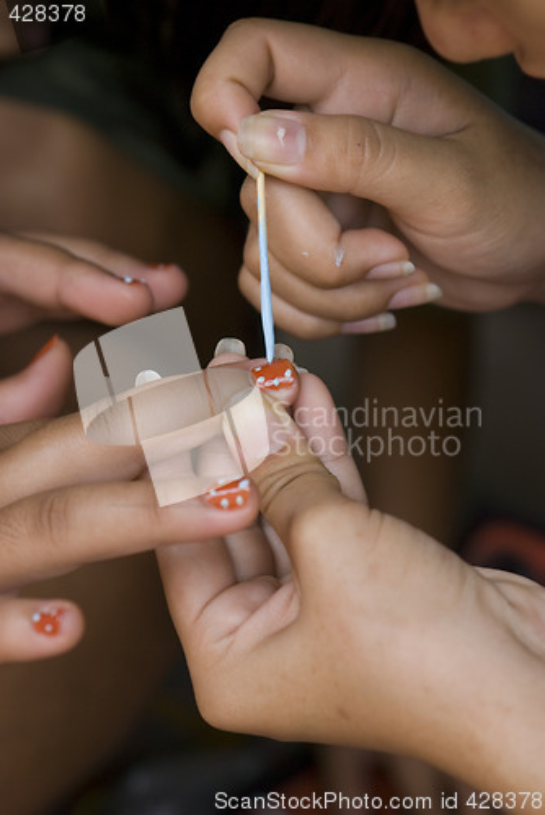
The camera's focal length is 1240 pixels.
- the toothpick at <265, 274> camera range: 31 cm
